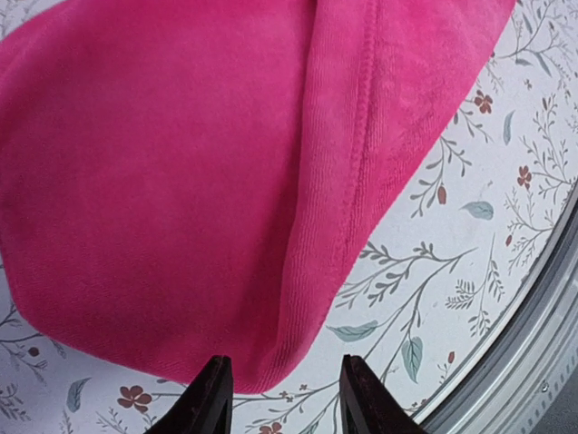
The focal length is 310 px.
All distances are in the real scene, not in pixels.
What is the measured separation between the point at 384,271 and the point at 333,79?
0.327 feet

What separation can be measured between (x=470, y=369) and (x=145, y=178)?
23.8 centimetres

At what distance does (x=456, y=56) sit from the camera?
161mm

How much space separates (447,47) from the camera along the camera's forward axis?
15.8cm

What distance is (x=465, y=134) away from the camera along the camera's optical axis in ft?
0.547

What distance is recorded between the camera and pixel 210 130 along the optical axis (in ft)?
0.439

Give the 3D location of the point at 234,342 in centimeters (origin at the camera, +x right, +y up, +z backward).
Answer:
(-2.5, -5.8, -13.2)

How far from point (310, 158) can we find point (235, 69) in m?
0.057

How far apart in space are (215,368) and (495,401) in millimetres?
234

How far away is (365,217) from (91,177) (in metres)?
0.130

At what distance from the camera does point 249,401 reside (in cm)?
14.4

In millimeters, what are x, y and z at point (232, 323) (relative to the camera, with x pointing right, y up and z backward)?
(-25, -49, -134)

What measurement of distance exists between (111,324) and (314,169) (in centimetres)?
11.8

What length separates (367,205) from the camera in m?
0.141

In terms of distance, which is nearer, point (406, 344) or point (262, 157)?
point (262, 157)

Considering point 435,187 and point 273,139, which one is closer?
point 273,139

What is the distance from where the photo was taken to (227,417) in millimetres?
92

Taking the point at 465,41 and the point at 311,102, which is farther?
the point at 465,41

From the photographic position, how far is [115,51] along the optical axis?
0.400ft

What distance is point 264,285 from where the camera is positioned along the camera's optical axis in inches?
5.36

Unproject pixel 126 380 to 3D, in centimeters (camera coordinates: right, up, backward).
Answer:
(-8.5, -8.6, -13.1)
